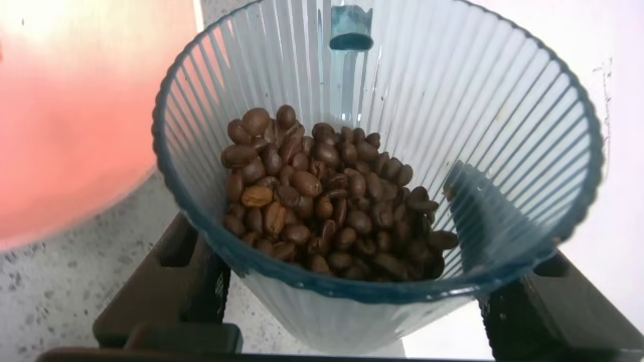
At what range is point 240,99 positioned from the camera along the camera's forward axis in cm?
11.5

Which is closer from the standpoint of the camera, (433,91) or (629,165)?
(433,91)

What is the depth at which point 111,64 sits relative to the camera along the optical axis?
136mm

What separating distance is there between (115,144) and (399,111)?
0.113 m

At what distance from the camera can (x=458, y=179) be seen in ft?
0.411

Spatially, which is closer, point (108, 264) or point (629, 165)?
point (108, 264)

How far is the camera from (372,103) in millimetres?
140

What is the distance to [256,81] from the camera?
0.389 feet

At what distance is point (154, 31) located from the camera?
0.132 metres

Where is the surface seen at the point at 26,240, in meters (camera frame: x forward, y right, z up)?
(0.081, -0.074, -0.014)

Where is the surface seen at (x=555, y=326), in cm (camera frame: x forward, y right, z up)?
(6.9, 5.0, -3.0)

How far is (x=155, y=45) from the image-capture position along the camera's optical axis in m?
0.131

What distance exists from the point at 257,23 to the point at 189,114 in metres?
0.043

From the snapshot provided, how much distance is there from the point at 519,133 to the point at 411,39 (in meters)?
0.052

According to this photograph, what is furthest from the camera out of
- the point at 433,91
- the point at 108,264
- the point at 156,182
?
the point at 156,182

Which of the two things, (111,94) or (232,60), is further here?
(111,94)

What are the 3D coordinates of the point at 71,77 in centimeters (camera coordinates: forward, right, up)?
(13.6, -10.4, 4.5)

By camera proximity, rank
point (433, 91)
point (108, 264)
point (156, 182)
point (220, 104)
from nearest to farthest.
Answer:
point (220, 104) < point (433, 91) < point (108, 264) < point (156, 182)

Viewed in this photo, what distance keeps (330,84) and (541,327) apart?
0.107 meters

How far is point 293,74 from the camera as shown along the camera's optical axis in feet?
0.421

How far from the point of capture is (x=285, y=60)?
0.124 meters

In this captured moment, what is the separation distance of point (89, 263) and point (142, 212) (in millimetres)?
35

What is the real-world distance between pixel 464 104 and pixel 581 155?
0.047 meters
